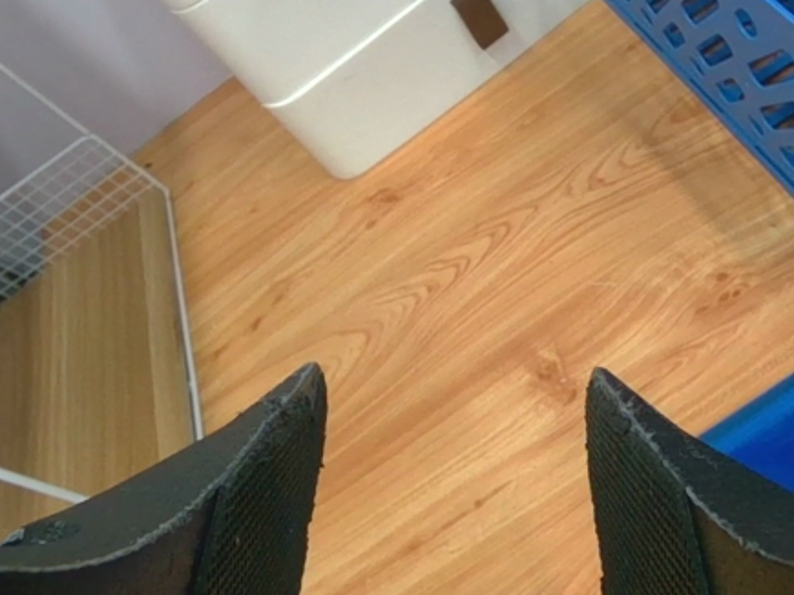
How distant is the brown handle at (477, 8) from the gripper fingertips? Give it in mm. Answer in a sentence.
Right now, the brown handle at (477, 8) is 368 millimeters from the gripper tips.
